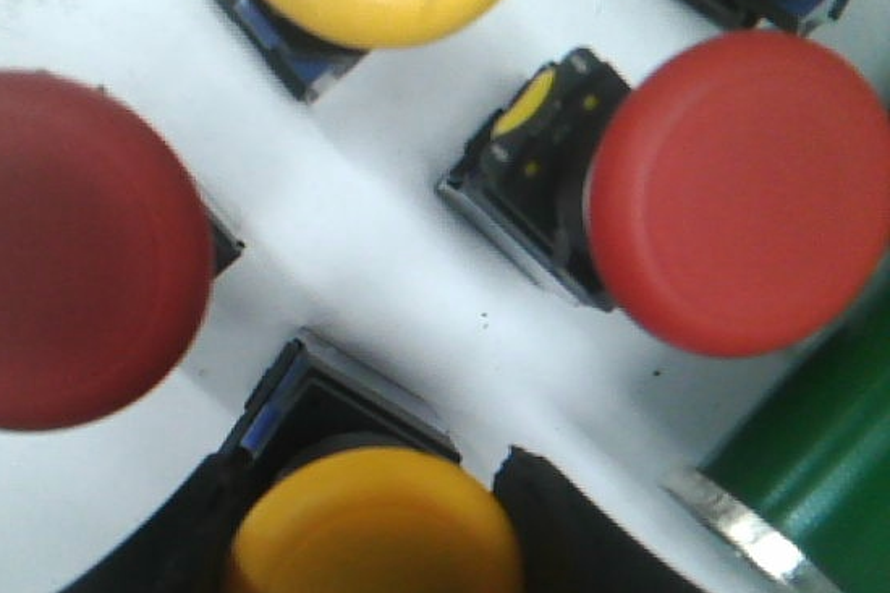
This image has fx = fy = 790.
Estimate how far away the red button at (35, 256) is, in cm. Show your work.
Physical size ~ 3.8 cm
Edge pixels: (35, 72), (35, 431)
Apparent size = 431 - 72 = 359 px
Depth = focal length * physical size / apparent size = 790 * 3.8 / 359 = 8.4 cm
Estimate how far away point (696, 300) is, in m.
0.095
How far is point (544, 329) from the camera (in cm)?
17.4
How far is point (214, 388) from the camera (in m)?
0.165
